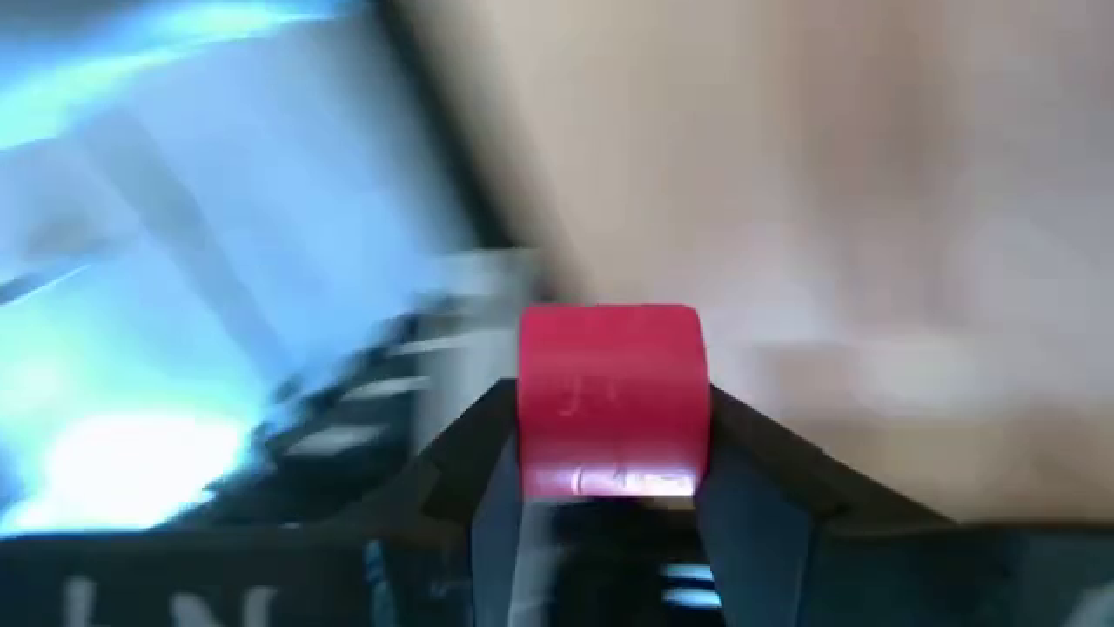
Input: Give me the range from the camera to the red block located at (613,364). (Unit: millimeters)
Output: The camera is 87 mm from the red block located at (613,364).
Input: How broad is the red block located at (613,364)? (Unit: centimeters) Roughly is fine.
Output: Around 3 cm across.
